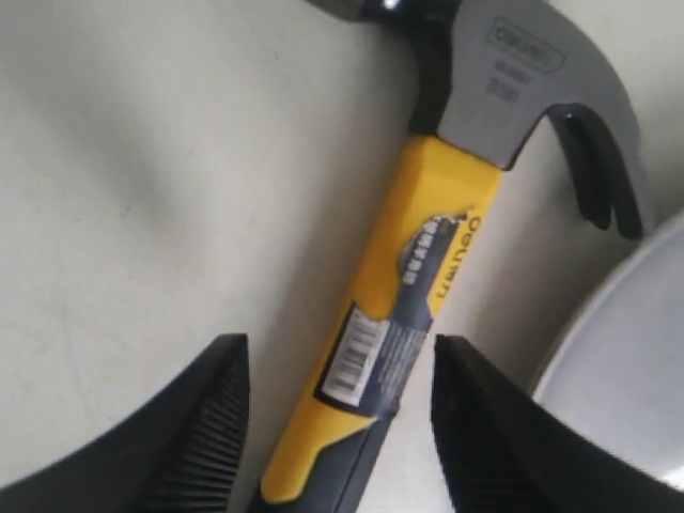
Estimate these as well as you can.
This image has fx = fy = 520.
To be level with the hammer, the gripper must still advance 26 millimeters.
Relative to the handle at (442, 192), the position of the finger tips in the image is lower.
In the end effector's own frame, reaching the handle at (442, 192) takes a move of 23 millimeters right, 36 millimeters up and 22 millimeters forward.
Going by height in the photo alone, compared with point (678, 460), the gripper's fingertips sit higher.
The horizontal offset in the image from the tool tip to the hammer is 36 millimeters right.
